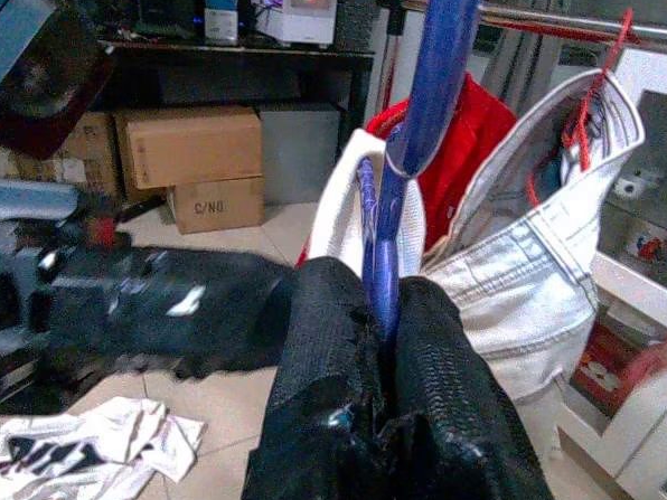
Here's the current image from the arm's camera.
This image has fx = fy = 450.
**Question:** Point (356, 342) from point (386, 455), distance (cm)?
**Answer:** 1.6

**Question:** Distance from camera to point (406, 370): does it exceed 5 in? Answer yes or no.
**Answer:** no

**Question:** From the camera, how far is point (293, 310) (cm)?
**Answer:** 8.6

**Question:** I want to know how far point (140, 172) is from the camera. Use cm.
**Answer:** 139.4

